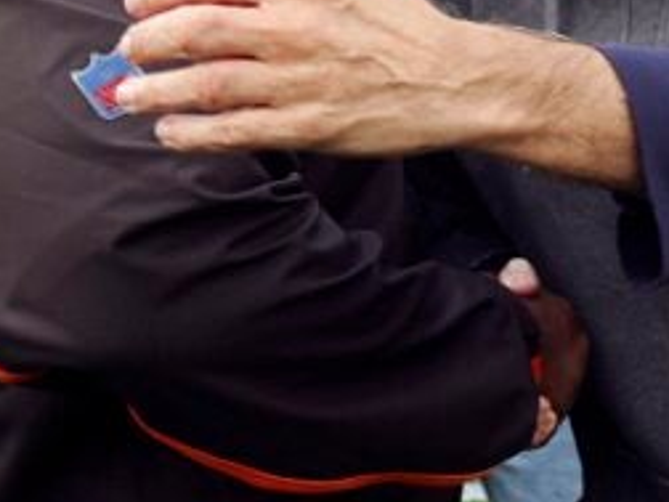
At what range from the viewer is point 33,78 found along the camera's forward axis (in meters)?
1.25

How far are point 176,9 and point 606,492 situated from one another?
0.94 meters

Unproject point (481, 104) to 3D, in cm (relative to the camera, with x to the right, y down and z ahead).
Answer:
(10, -10, 109)

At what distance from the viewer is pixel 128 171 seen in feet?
3.99

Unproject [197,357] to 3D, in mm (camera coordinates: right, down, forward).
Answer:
(-101, 79, 1247)

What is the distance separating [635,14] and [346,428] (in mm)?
543

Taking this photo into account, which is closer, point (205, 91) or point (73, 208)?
point (205, 91)

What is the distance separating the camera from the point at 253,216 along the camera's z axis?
1.25 m

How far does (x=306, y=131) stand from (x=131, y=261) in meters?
0.23

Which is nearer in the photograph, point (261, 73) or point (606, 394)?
point (261, 73)

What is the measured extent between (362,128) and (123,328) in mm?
276

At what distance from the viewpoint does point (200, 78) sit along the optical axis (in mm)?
1029

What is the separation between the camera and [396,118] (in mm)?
1066

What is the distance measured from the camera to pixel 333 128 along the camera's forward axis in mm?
1052

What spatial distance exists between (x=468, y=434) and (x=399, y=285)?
15cm

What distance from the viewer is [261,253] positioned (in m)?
1.25

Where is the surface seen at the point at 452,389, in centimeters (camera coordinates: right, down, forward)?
(10, 11, 138)

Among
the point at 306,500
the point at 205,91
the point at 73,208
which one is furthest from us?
the point at 306,500

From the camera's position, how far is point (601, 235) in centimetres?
162

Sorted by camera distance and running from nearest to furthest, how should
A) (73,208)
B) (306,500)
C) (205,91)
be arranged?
(205,91) < (73,208) < (306,500)

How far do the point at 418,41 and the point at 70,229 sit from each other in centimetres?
31

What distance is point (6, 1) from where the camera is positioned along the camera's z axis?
4.19 feet

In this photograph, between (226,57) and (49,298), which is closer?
(226,57)
